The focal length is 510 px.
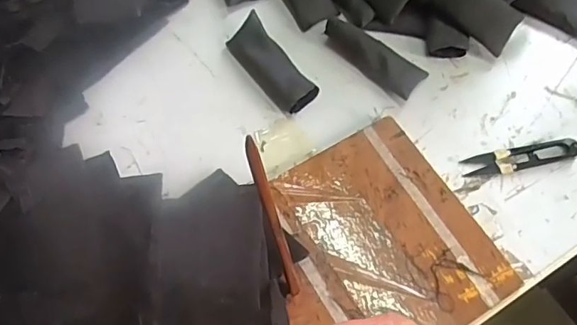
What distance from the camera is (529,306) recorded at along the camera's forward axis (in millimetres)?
1097

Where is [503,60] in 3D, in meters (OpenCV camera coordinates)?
(0.206, -0.098, 0.486)

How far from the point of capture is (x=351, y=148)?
1.447 feet

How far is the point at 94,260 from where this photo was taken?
0.396 meters

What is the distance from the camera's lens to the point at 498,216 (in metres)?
0.421

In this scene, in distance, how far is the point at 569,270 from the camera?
103.9cm

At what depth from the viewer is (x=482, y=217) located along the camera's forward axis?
1.381ft

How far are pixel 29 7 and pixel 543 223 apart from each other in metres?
0.476

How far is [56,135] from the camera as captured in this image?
0.468m

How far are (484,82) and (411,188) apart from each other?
0.140 metres

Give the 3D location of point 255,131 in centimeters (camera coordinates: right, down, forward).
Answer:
(-3.0, -2.8, 46.6)

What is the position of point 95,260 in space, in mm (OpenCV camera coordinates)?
(-148, 75, 396)

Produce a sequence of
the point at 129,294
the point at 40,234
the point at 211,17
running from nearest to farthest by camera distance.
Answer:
1. the point at 129,294
2. the point at 40,234
3. the point at 211,17

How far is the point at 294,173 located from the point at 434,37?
0.193m

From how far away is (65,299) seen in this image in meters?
0.382

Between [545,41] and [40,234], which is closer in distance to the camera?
[40,234]

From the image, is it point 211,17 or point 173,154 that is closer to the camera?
point 173,154

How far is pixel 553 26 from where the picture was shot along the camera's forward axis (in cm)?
49.6

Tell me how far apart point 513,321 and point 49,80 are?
1026 millimetres

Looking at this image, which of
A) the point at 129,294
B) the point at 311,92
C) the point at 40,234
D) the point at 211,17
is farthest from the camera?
the point at 211,17

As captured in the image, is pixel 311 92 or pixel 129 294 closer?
pixel 129 294

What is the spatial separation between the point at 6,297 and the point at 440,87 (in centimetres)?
40.4

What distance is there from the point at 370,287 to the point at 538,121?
0.733ft
